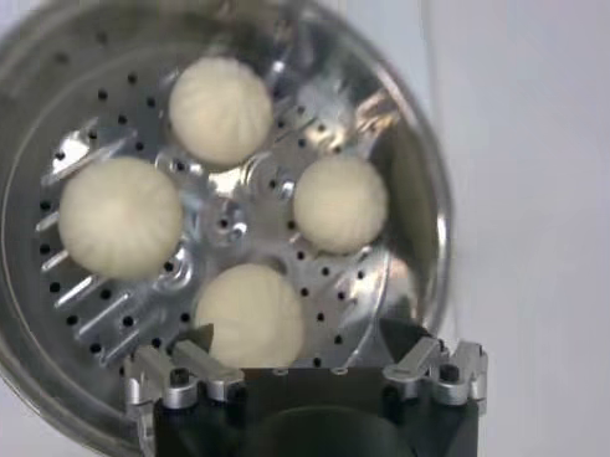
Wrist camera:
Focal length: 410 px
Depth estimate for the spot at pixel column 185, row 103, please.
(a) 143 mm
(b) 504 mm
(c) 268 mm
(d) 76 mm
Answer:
(c) 268 mm
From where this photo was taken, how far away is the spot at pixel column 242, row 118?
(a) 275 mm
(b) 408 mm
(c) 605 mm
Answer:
(a) 275 mm
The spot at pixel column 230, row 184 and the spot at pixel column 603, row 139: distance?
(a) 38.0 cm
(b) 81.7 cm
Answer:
(a) 38.0 cm
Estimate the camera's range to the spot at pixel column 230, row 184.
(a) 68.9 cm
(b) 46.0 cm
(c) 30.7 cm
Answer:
(c) 30.7 cm
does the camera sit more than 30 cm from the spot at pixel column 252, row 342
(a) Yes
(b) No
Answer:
(b) No
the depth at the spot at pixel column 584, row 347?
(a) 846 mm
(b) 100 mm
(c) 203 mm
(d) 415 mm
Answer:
(d) 415 mm
